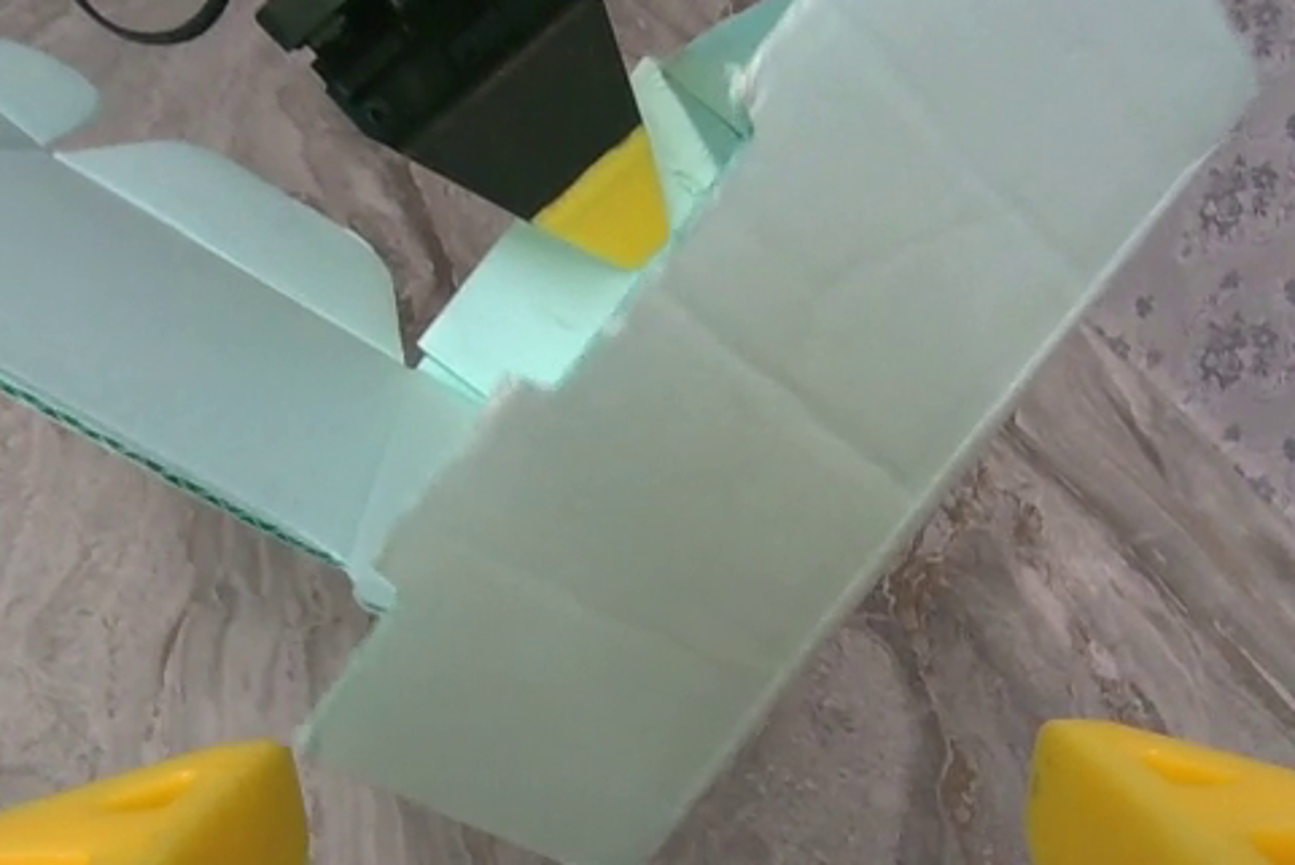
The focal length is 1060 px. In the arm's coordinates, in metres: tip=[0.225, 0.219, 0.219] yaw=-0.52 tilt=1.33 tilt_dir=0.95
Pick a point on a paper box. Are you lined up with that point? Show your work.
Paper box: at (825, 408)
Spot straight below the gripper: (642, 808)
Offset right in the picture ~ 0.004 m
Offset up in the picture ~ 0.021 m
Picture right, in the arm's axes = (cos(yaw), sin(yaw)) = (cos(-0.52), sin(-0.52)) = (0.868, -0.497)
Picture up, in the arm's axes = (-sin(yaw), cos(yaw)) = (0.497, 0.868)
Move = offset right * picture right + offset up * picture up = 0.004 * (0.868, -0.497) + 0.021 * (0.497, 0.868) = (0.014, 0.016) m
Goal = tip + move = (0.225, 0.219) + (0.014, 0.016) = (0.239, 0.235) m
Distance to move = sqrt(0.014**2 + 0.016**2) = 0.021 m
Lined up (within 0.02 m)? 0.021 >= 0.02, so no
